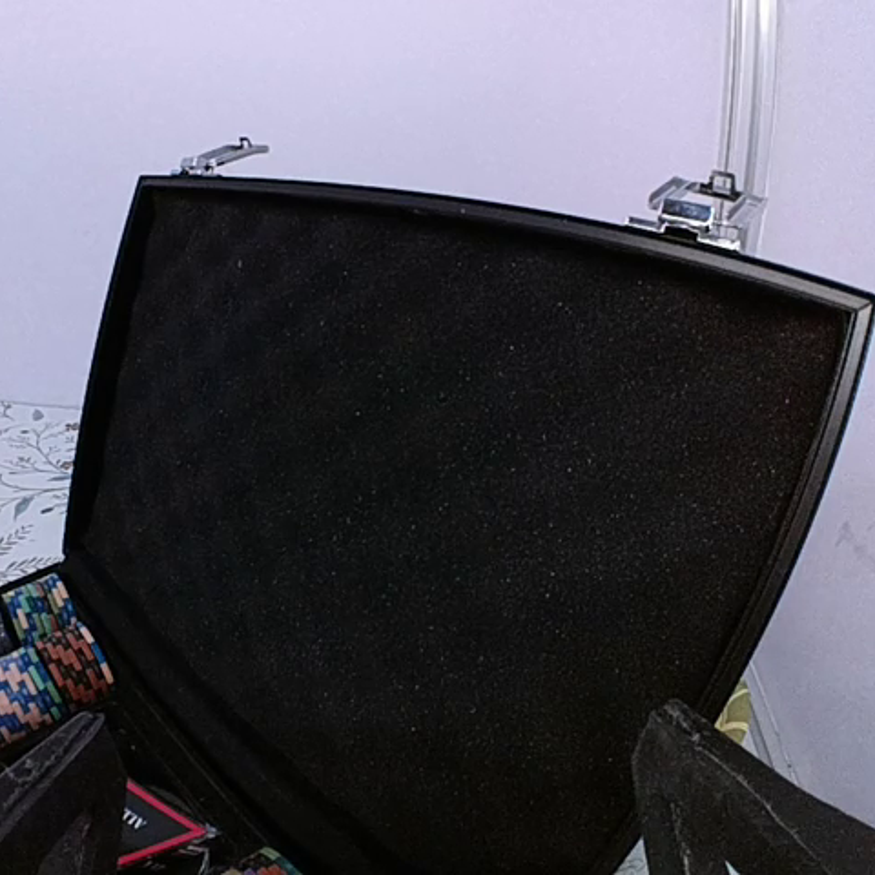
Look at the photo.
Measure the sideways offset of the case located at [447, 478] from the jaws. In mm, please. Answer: 19 millimeters right
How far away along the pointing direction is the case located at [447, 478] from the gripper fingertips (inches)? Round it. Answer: 3 inches
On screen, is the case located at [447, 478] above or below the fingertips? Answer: above
